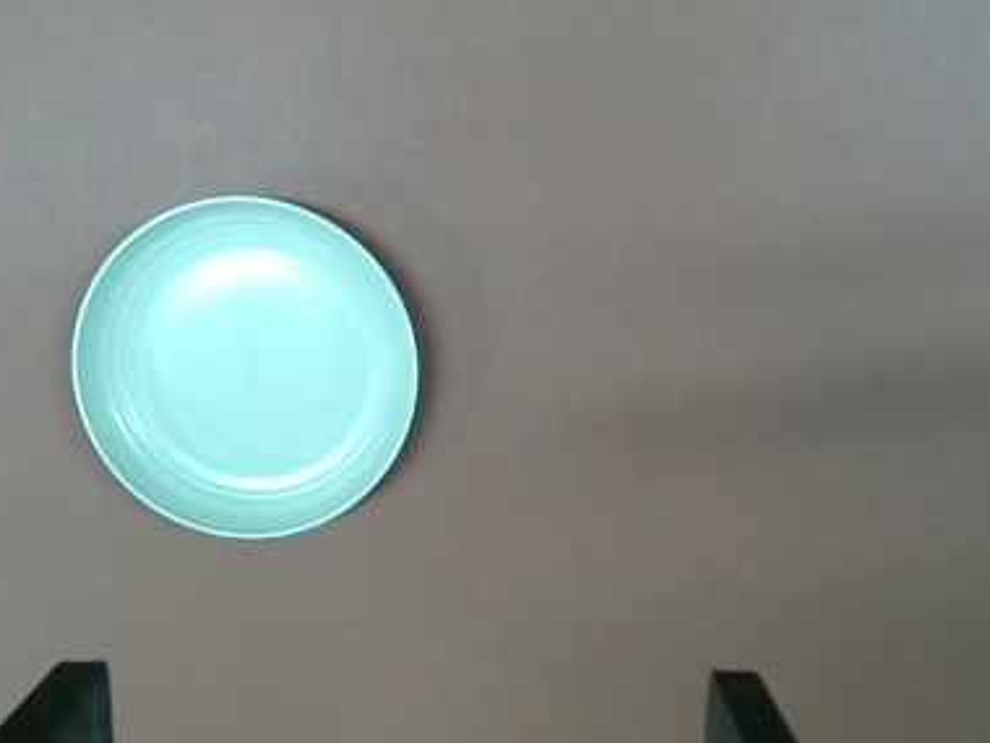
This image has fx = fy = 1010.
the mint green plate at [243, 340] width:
20.1 cm
